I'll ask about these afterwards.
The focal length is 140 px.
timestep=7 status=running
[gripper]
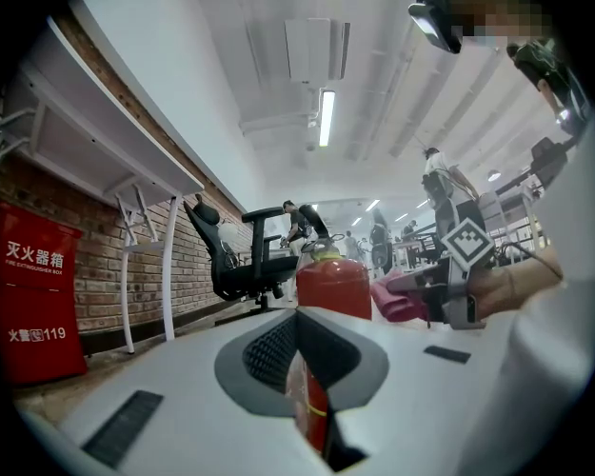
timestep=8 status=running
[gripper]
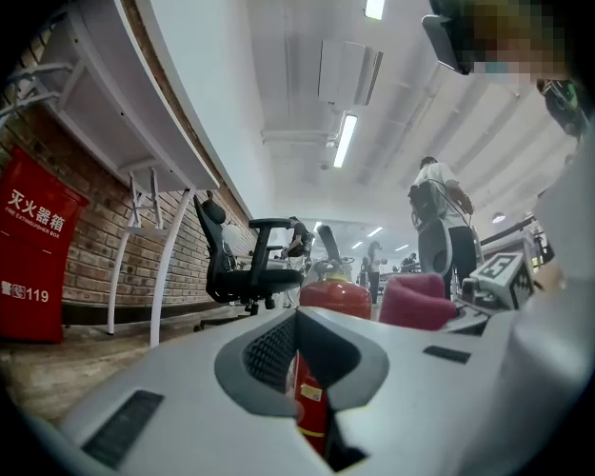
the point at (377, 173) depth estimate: 3.4 m
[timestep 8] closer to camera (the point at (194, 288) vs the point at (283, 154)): The point at (194, 288)
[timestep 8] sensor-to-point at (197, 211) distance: 0.8 m
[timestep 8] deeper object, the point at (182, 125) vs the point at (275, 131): The point at (275, 131)
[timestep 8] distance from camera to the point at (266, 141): 2.3 m
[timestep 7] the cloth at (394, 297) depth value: 0.2 m
